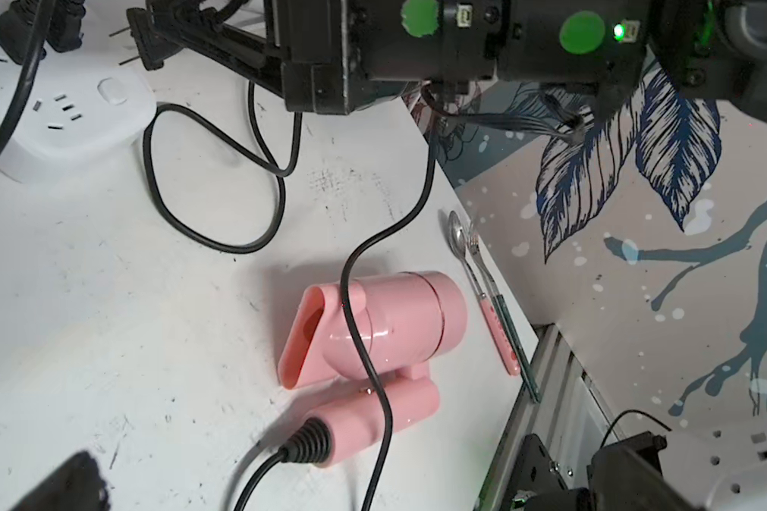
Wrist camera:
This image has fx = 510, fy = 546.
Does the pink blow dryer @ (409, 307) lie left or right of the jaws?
Right, that's it.
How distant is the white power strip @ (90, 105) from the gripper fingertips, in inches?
It measures 10.3 inches.
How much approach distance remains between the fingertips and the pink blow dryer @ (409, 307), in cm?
22.9 centimeters.
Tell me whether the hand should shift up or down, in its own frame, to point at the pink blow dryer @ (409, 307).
You'd move down.
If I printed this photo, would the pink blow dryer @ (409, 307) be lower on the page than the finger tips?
No.
